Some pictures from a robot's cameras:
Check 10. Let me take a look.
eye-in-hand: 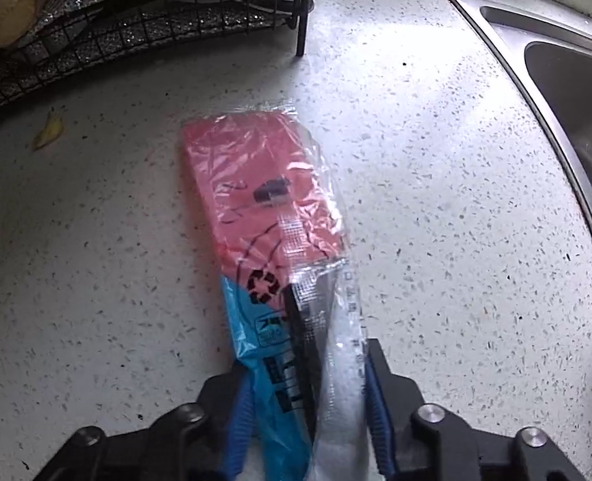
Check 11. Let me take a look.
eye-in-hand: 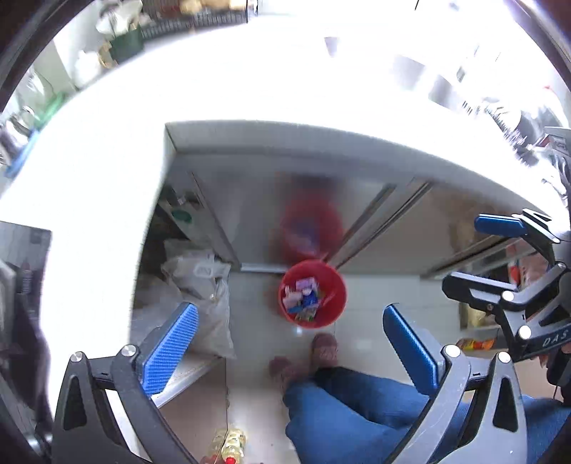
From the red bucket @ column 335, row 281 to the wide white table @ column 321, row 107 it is 22.3 inches.
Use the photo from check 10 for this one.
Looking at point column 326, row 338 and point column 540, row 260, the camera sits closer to point column 326, row 338.
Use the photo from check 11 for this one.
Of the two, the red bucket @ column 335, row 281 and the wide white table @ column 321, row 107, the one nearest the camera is the wide white table.
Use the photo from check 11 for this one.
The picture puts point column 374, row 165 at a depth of 9.4 inches.
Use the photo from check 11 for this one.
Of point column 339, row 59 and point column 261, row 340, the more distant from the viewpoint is point column 261, row 340.
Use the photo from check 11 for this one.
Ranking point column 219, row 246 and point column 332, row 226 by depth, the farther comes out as point column 219, row 246.
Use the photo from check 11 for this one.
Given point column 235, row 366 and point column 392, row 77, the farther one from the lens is point column 235, row 366.
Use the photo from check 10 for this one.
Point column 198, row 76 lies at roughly 6.3 inches from the camera.
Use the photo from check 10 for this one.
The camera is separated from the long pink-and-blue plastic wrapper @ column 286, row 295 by 3.8 inches.
